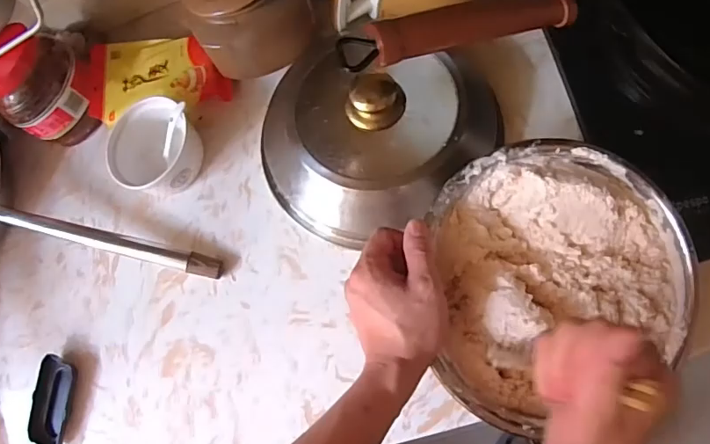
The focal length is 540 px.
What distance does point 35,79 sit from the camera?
520 mm

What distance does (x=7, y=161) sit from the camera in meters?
0.64

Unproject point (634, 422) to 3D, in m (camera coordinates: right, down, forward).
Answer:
(0.129, 0.091, 0.215)

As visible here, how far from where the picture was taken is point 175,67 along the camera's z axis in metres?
0.58

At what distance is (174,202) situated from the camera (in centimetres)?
56.6

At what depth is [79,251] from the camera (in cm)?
58.2

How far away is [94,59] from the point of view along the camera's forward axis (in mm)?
588

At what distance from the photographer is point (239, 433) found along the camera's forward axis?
1.644 ft

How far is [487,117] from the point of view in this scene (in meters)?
0.52

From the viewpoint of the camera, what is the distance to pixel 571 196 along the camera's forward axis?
0.41 m
